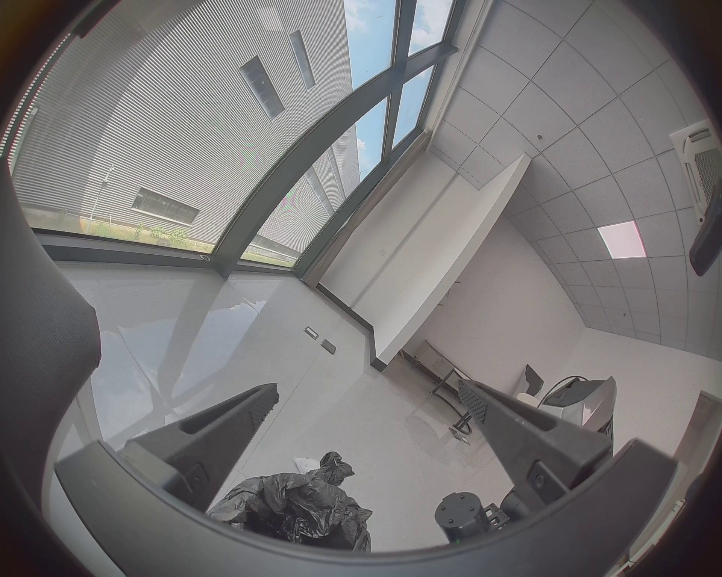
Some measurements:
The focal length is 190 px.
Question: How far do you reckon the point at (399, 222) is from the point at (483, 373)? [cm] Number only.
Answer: 282.7

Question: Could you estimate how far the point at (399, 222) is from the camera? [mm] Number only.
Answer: 2798

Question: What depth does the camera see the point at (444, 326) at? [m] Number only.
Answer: 2.804

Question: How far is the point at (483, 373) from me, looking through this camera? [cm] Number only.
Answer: 278.6

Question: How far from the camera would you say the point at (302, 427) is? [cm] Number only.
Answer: 61.9

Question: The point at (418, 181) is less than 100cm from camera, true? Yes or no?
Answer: no

